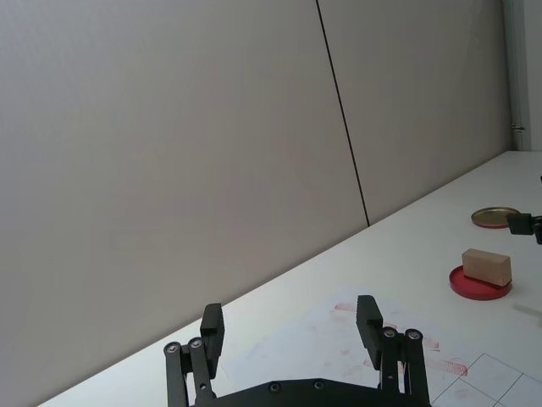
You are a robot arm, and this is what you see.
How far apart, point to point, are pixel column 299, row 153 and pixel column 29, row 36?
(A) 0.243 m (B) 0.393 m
(B) 0.393 m
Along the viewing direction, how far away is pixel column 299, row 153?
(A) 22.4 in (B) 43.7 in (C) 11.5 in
(A) 22.4 in
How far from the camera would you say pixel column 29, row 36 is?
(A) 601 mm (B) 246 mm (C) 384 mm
(C) 384 mm
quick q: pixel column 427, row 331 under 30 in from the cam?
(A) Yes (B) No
(A) Yes
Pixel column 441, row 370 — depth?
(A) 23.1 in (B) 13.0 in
(B) 13.0 in
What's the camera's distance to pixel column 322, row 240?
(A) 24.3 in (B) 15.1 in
(A) 24.3 in
